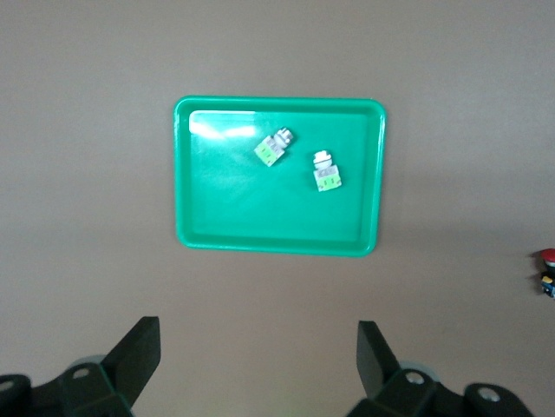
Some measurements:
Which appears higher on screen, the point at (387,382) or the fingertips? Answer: In the image, the fingertips appear higher than the point at (387,382).
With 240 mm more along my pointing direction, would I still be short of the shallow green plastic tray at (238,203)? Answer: yes
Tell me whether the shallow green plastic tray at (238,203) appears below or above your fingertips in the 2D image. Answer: In the 2D image, the shallow green plastic tray at (238,203) is above the fingertips.
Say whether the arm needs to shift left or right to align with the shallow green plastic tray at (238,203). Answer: Hmm, left.
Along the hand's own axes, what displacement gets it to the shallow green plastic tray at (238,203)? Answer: You'd move 63 mm to the left, 40 mm up and 423 mm forward.
